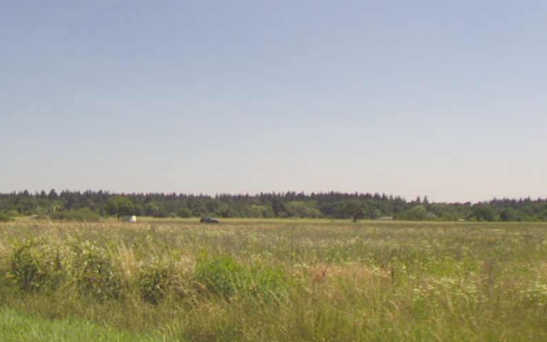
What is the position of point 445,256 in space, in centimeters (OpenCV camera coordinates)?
(706, 351, 3114)

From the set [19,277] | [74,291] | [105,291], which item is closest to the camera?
[105,291]

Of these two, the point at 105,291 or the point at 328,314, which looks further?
the point at 328,314

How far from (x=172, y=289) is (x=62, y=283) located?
2.35 meters

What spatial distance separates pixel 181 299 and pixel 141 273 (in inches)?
41.6

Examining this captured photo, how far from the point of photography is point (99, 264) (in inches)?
449

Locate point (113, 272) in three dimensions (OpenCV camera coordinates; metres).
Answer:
(-2.80, 1.73, 11.91)

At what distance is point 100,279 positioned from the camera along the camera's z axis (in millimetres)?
10302

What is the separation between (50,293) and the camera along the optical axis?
398 inches

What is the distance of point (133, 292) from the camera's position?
9191mm

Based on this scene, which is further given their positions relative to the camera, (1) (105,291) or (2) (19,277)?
(2) (19,277)

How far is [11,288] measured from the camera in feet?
37.2

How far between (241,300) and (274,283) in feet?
2.61

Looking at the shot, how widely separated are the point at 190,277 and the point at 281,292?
1339 mm

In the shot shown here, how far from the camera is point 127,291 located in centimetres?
1016

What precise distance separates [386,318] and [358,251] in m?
23.1

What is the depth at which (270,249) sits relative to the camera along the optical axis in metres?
28.2

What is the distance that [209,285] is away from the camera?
994 centimetres

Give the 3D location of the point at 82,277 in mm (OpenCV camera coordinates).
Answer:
(-3239, 1762, 11387)

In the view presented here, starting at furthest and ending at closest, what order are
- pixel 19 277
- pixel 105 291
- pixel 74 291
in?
pixel 19 277, pixel 74 291, pixel 105 291

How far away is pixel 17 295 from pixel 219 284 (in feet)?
11.0

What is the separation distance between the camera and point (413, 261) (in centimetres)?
3004
